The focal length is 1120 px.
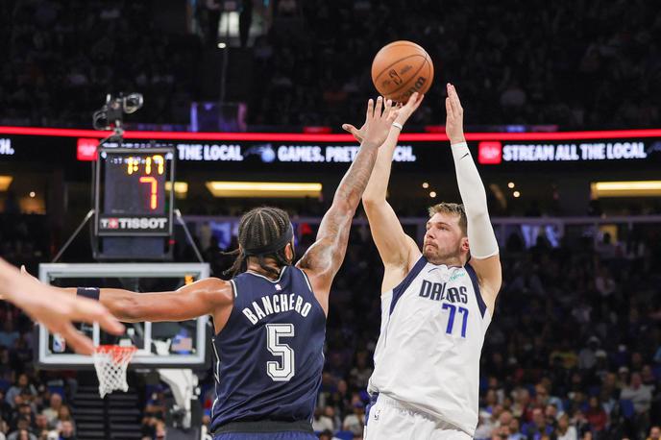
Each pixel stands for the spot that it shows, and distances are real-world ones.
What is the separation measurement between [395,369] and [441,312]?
349 millimetres

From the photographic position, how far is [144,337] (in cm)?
1161

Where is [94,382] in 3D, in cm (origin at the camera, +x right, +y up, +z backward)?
(-409, -282, -1947)

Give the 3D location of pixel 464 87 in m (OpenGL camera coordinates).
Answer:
(2.67, 2.64, -22.41)

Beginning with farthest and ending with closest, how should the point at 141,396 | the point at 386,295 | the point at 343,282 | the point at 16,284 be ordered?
the point at 343,282 → the point at 141,396 → the point at 386,295 → the point at 16,284

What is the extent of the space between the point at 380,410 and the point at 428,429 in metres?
0.26

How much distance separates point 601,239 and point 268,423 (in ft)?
65.4

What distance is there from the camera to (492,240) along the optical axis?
543 centimetres

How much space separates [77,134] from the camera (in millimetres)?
21031

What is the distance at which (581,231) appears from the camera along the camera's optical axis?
76.9ft

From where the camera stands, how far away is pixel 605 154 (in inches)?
821

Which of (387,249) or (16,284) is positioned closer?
(16,284)

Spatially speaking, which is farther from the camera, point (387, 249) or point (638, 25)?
point (638, 25)

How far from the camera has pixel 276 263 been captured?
170 inches

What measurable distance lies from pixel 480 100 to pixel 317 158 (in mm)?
3508

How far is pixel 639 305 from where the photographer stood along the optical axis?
20.4 m

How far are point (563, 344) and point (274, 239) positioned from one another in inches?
627

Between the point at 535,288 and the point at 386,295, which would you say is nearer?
the point at 386,295

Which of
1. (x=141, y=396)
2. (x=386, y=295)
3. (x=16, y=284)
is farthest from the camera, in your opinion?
(x=141, y=396)

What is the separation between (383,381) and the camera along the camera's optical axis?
538 cm

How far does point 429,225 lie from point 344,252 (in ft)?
3.36

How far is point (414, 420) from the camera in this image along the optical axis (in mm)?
5297

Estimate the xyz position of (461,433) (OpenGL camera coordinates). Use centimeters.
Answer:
(62, -101, -531)
